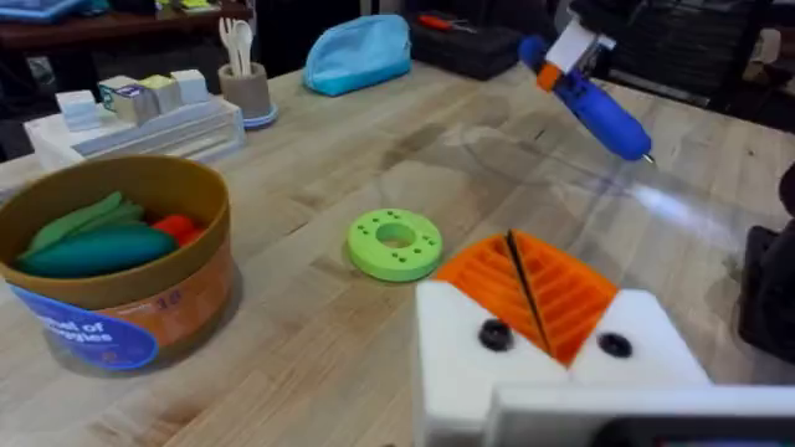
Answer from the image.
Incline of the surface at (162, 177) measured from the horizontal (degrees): 86°
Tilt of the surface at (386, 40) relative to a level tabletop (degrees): 66°
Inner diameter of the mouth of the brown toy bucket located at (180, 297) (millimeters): 132 mm
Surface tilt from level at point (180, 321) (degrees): 84°
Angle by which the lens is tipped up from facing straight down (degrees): 53°
